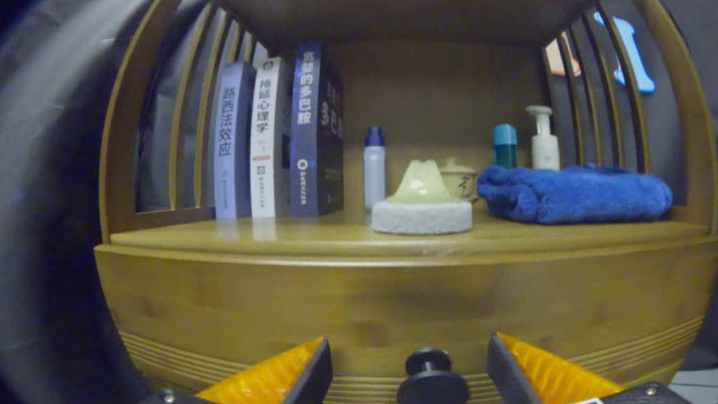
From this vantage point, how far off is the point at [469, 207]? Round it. Relative to the camera, the point at [469, 207] sits at a depth of 20 cm.
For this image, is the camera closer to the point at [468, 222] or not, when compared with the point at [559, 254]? No
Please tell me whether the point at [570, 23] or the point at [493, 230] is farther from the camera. Comparing how far the point at [570, 23] and the point at [493, 230] are from the camera, the farther is the point at [570, 23].
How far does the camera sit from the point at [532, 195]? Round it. The distance between the lens and the point at [532, 195] is 22 cm.
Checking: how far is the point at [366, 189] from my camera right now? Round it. Measured from the camera, the point at [366, 189] is 44 cm away.
